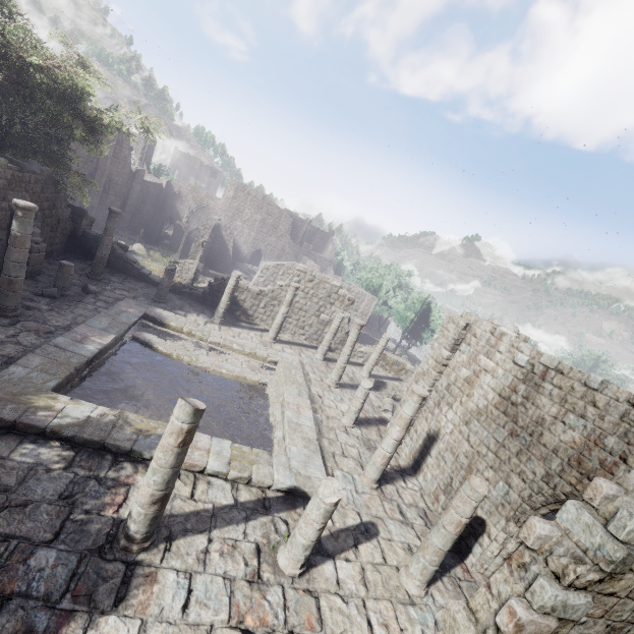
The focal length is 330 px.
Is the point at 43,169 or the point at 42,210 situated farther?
the point at 42,210

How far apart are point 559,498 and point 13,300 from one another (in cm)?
1785

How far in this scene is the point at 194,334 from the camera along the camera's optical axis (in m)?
16.3

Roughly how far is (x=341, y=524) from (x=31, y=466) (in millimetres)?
7743

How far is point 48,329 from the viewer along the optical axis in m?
11.5

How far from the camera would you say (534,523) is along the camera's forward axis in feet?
14.4

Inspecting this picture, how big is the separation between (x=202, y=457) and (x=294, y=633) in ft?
14.3

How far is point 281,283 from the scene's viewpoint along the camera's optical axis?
22.3m

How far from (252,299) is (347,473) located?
44.6 feet

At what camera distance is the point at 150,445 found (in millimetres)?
8419

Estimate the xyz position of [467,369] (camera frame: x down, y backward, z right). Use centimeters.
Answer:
(214, -1319, 607)

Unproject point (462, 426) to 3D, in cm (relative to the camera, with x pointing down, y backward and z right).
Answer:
(418, -1240, 552)

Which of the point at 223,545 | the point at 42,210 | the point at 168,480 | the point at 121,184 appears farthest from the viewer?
the point at 121,184

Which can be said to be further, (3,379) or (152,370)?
(152,370)

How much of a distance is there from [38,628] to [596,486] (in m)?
8.24

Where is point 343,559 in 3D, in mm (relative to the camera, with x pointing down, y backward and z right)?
(6176, -8289, 672)

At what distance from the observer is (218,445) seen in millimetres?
9516

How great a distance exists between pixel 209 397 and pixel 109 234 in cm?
1103

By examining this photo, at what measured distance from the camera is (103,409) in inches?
350

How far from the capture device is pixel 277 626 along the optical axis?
6266 mm

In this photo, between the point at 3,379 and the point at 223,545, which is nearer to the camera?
the point at 223,545

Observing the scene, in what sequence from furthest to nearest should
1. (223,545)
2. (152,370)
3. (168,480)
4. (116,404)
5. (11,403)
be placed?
(152,370) > (116,404) > (11,403) > (223,545) > (168,480)

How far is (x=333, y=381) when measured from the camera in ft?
59.0
